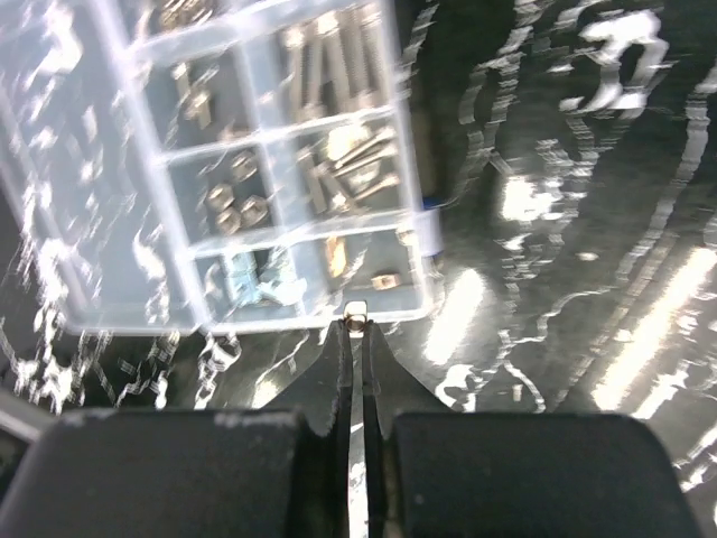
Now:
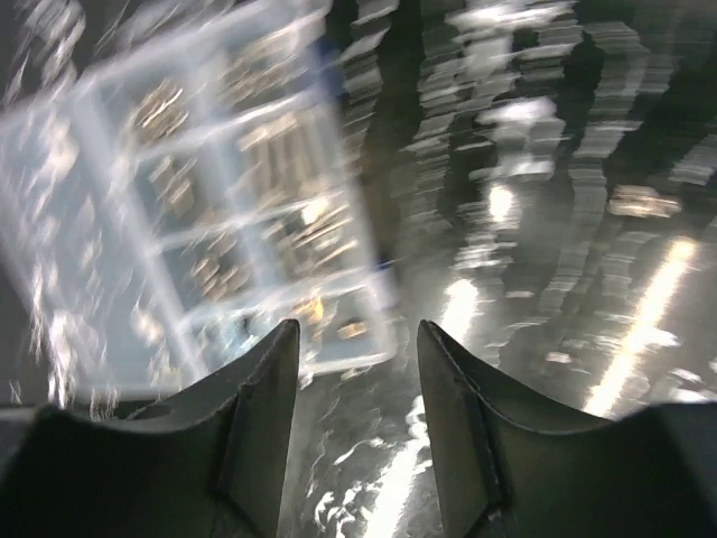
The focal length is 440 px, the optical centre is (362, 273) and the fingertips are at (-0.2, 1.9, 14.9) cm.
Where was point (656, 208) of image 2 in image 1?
out of view
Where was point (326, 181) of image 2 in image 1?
[373, 99]
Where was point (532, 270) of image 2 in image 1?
[600, 228]
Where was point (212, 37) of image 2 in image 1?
out of view
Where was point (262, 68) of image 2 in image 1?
out of view
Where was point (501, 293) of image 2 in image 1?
[559, 253]
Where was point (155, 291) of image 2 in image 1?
[159, 220]
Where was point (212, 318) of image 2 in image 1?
[221, 257]
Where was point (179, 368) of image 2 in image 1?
[180, 311]
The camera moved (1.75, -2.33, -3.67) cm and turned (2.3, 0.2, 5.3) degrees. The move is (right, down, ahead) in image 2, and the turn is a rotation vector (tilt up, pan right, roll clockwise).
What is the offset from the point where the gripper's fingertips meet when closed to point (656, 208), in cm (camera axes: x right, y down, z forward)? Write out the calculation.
Match in image 1: out of view, so can't triangulate
Estimated depth ≈ 23.4 cm
Right of the camera ≈ 15.8 cm
Down from the camera ≈ -3.5 cm
Offset = (right, down, depth) - fingertips = (15.8, -3.5, 23.4) - (-0.2, 1.9, 14.9) = (16.0, -5.4, 8.5) cm
Would the fingertips close on that exact spot? no
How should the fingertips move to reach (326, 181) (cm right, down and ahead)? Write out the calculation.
Match in image 1: (373, 99)
Lens distortion: small
Without the rotation = (373, 99) rotated by (-2.3, -0.2, -5.3) degrees = (356, 119)
Shift in y = 119 - 181 = -62 px
Pixels from centre = 119 - 273 = -154 px
Depth = (focal length * move down - pixels from centre * move ahead) / shift = (440 * (-2.33) - (-154) * (-3.67)) / (-62) = (-1025.2 - 565.18) / (-62) = -1590.38 / (-62) = 25.7 cm
Right of the camera = (x - centre x) * depth / focal length = (326 - 362) * 25.7 / 440 = -2.1 cm
Down from the camera = (y - centre y) * depth / focal length = (181 - 273) * 25.7 / 440 = -5.4 cm
Offset = (right, down, depth) - fingertips = (-2.1, -5.4, 25.7) - (-0.2, 1.9, 14.9) = (-1.9, -7.3, 10.8) cm
Would the fingertips close on that exact spot? no
